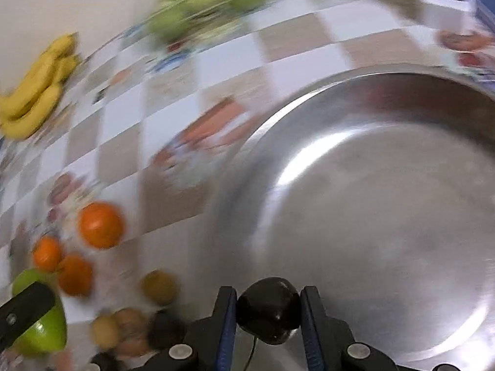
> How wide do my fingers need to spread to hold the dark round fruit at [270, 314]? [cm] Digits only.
2.6
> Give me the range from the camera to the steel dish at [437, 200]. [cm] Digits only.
15.9
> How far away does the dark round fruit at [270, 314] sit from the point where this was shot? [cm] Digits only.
10.9
